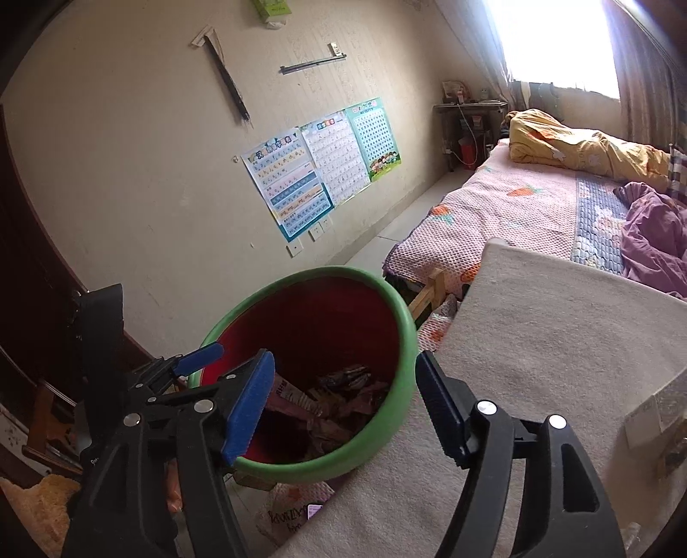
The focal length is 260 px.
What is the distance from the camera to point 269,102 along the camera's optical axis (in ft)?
3.672

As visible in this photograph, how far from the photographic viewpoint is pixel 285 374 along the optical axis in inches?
15.12

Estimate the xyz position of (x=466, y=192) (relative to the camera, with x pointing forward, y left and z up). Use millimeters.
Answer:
(1078, -567, 452)

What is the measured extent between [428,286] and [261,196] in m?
1.013

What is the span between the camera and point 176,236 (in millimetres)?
1066

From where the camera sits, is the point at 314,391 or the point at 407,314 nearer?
the point at 407,314

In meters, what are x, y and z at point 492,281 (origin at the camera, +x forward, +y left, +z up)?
(0.286, -0.181, 0.009)

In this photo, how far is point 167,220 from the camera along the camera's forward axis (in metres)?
1.010

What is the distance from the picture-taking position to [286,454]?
12.27 inches

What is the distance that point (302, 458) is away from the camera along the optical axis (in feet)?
1.051

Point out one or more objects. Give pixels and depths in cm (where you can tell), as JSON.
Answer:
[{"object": "white blanket", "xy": [537, 322], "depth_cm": 22.4}, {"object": "printed bag", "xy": [292, 515]}]

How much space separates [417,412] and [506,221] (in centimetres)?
92.4

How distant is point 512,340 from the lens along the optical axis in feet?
0.739

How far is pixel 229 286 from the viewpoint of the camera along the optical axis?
1337 mm

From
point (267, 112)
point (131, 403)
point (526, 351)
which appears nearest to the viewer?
point (131, 403)

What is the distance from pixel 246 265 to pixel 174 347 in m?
0.618

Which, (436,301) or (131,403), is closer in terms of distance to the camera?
(131,403)

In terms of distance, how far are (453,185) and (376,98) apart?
42.12 inches
